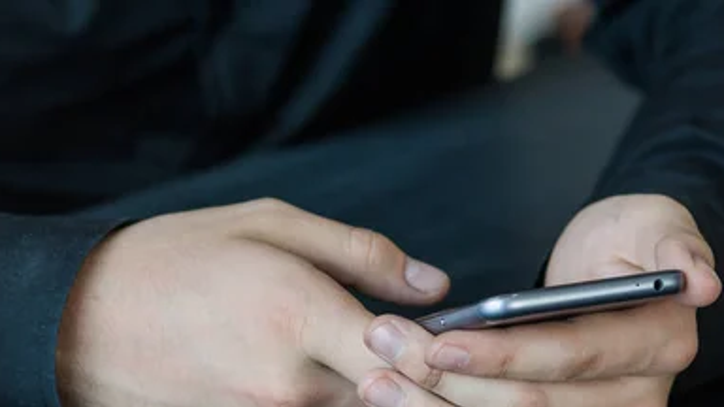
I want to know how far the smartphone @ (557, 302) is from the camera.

Approximately 106.7 cm.

